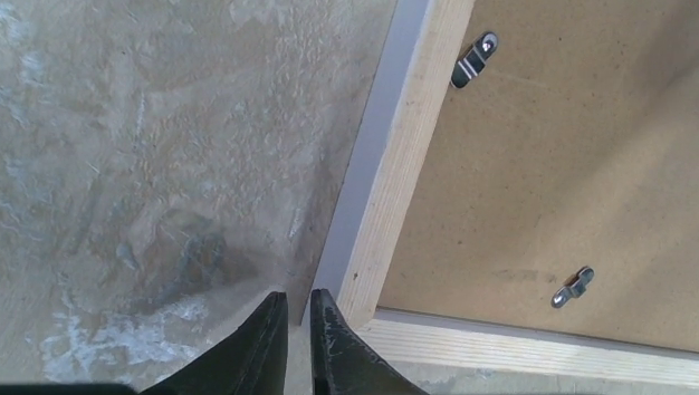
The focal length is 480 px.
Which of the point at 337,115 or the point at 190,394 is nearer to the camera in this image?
the point at 190,394

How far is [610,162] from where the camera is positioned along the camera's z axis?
19.8 centimetres

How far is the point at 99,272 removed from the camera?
0.14 m

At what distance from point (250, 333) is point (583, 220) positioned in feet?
0.50

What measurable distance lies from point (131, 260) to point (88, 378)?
41 mm

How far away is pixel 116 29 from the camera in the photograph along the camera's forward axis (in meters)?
0.13

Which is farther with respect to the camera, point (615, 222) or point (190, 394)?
point (615, 222)

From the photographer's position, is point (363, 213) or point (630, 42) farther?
point (630, 42)

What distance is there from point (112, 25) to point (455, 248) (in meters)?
0.13

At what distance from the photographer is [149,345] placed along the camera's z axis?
0.490ft

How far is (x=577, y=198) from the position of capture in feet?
0.64

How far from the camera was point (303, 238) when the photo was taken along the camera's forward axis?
0.16m

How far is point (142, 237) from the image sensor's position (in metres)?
0.14

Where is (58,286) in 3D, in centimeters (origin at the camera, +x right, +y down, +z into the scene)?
(-8.6, 2.6, 13.5)

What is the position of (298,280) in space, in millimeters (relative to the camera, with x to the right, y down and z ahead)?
(-18, 29, 165)

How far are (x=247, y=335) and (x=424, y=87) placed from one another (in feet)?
0.29

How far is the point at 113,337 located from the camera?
14.4 centimetres

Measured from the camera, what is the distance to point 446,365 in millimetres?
179

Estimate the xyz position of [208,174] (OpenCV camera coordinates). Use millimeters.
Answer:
(-44, -7, 146)

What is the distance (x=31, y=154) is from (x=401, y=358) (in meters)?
0.13

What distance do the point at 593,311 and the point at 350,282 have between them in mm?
130

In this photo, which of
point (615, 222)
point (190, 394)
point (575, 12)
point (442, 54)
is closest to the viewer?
point (190, 394)

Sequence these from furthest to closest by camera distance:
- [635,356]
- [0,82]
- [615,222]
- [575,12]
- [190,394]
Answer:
[635,356] → [615,222] → [575,12] → [0,82] → [190,394]
